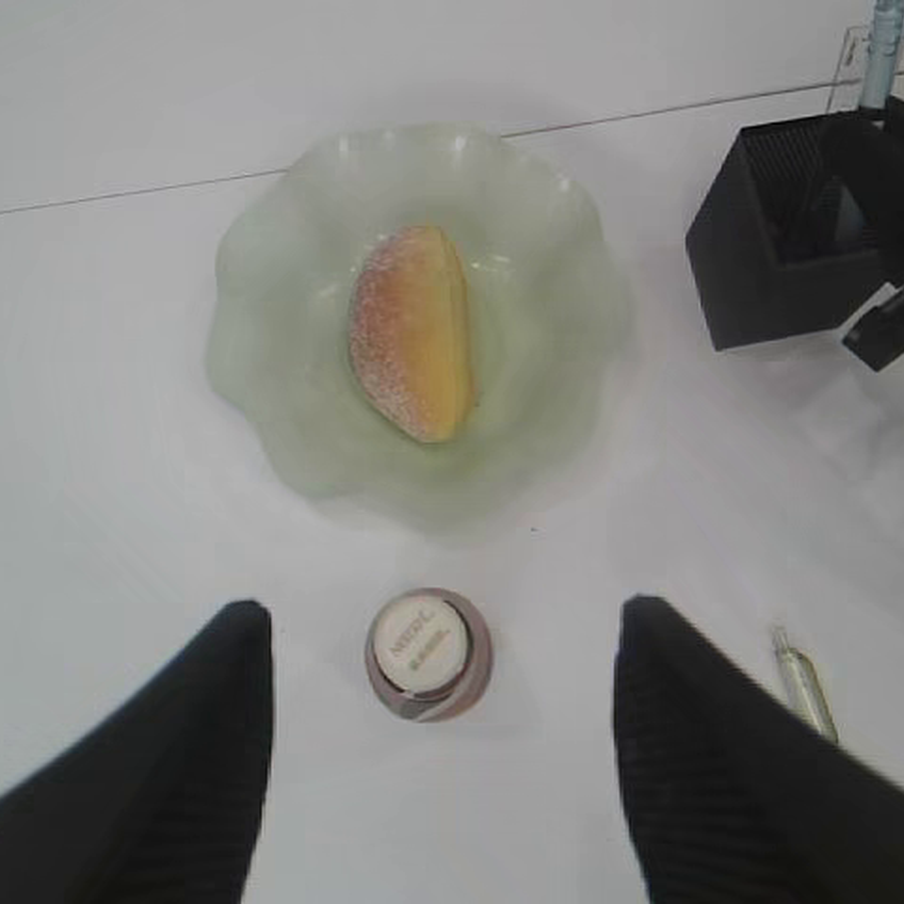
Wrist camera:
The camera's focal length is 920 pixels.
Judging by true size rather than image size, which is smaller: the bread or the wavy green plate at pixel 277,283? bread
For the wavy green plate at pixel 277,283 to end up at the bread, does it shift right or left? right
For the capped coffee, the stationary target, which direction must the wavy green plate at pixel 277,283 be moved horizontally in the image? right
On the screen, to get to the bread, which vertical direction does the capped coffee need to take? up
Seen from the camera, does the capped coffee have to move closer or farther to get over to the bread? farther
